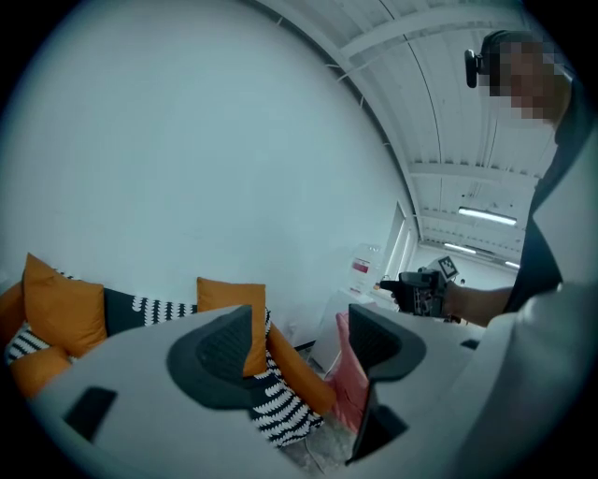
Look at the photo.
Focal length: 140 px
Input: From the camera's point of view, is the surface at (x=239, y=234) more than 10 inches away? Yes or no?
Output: yes
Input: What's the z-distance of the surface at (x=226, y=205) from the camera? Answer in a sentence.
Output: I'd estimate 24.9 inches.
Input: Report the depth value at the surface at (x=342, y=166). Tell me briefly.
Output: About 42.3 inches.
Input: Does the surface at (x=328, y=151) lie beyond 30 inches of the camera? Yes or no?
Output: yes
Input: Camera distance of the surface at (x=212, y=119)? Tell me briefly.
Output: Roughly 19.0 inches.
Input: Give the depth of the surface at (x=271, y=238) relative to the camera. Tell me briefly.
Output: About 32.5 inches.
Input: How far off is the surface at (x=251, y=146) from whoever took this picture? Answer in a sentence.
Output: It's about 25.0 inches away.
